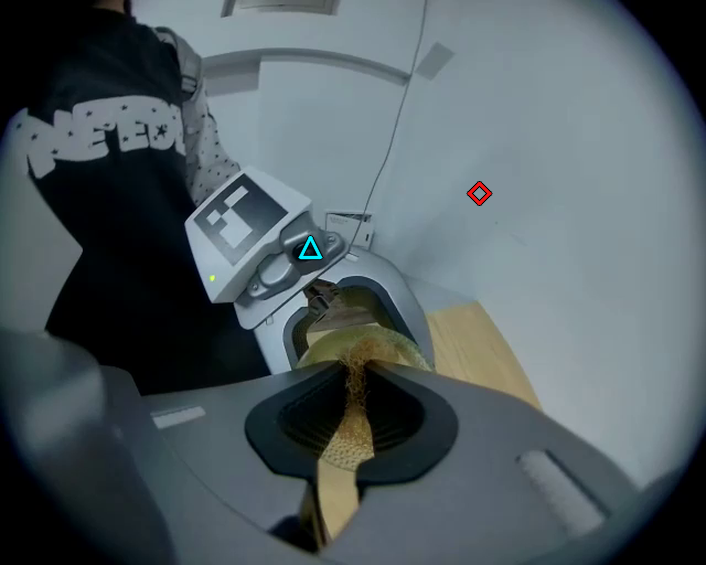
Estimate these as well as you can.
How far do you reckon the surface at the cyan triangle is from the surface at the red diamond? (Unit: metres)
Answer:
0.626 m
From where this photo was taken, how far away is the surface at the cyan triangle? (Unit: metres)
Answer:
0.099 m
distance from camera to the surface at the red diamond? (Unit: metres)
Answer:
0.450 m
